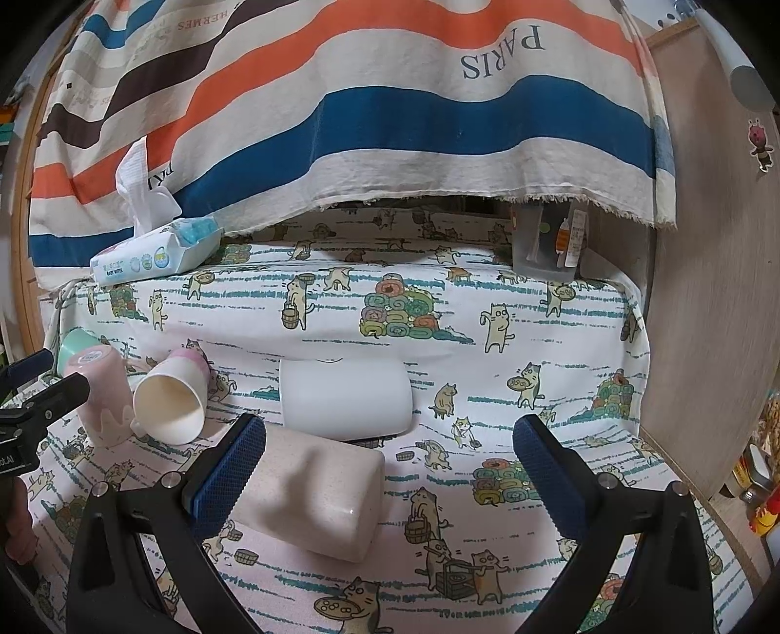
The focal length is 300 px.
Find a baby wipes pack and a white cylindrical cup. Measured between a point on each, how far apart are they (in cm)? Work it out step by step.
Baby wipes pack: at (177, 247), depth ≈ 28.1 cm
White cylindrical cup: at (347, 399), depth ≈ 23.9 cm
Difference across the image ≈ 26.8 cm
Depth difference = 28.1 − 23.9 = 4.2 cm
Distance = √(difference across the image² + depth difference²) = √(26.8² + 4.2²) = 27.1 cm
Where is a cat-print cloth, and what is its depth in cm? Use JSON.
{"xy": [467, 549], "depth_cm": 15.9}
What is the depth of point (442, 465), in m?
0.246
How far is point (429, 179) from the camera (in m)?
0.264
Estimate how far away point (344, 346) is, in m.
0.292
